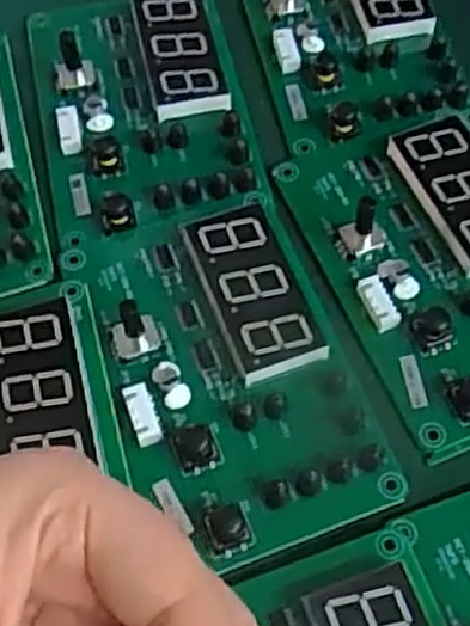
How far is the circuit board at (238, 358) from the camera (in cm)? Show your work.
Edges: (152, 226), (303, 542)
Actual span ≈ 10.9 cm
Apparent span = √((303 - 152)² + (542 - 226)²) = 350 px
Focal length ≈ 880 px
Distance from the camera = focal length · actual span / apparent span = 880 · 10.9 / 350 = 27.4 cm
